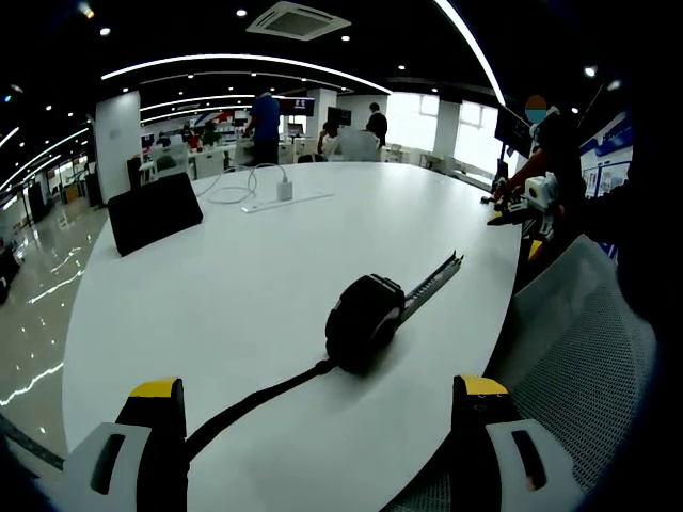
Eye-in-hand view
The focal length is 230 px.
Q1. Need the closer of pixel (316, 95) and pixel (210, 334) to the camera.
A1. Pretty sure it's pixel (210, 334).

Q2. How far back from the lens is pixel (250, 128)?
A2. Somewhere near 2.62 m.

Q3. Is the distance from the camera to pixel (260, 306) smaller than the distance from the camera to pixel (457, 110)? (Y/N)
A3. Y.

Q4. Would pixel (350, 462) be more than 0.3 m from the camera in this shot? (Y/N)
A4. N.

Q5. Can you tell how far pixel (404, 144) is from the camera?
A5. Approximately 5.15 m.

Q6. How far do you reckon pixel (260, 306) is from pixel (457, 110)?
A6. That's roughly 5.99 m.

